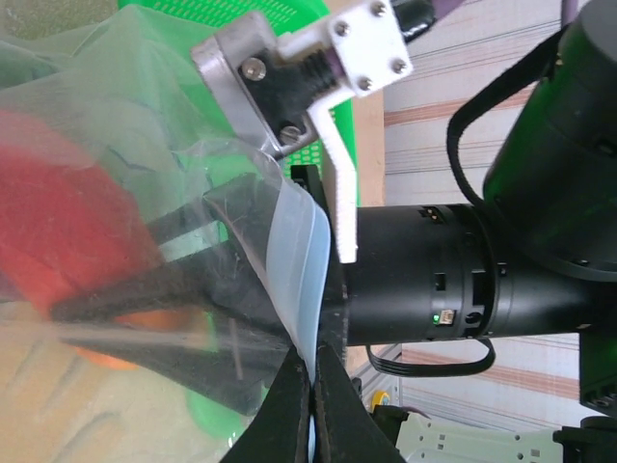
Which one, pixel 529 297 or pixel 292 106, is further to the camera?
pixel 529 297

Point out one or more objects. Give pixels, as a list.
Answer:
- zipper [299,260]

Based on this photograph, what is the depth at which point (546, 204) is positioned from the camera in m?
0.115

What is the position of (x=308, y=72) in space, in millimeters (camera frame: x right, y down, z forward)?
(1, -40, 96)

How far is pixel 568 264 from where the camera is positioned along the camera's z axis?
12.5 centimetres

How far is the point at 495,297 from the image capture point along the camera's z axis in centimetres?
13.2

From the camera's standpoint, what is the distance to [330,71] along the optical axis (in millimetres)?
95

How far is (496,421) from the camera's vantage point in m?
0.737

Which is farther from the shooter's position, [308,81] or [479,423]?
[479,423]

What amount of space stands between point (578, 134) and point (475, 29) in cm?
74.9

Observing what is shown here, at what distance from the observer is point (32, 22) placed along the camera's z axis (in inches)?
10.11

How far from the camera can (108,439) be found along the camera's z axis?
0.970ft

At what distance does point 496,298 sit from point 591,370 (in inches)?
2.33

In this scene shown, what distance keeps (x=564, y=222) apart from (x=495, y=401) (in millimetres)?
769

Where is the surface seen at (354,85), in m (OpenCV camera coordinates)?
(0.012, -0.036, 0.094)

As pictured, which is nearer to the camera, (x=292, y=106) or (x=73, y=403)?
(x=292, y=106)

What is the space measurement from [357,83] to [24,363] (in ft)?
0.927

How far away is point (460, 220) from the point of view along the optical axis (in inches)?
5.63
